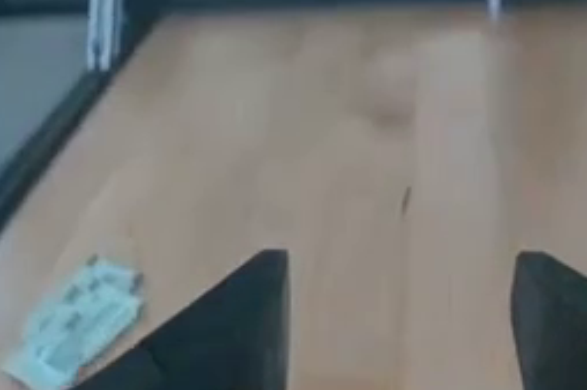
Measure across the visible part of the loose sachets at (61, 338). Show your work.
Real size ~ 7.6 cm
Endpoints: (18, 379), (135, 271)
Apparent size = sqrt((135 - 18)**2 + (379 - 271)**2) = 159 px
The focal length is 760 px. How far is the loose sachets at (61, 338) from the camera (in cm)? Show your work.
Depth = focal length * real size / apparent size = 760 * 7.6 / 159 = 36.3 cm
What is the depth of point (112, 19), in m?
0.62
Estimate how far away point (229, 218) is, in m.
0.42
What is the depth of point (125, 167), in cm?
48.0
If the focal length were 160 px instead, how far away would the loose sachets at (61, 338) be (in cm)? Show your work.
Depth = focal length * real size / apparent size = 160 * 7.6 / 159 = 7.6 cm
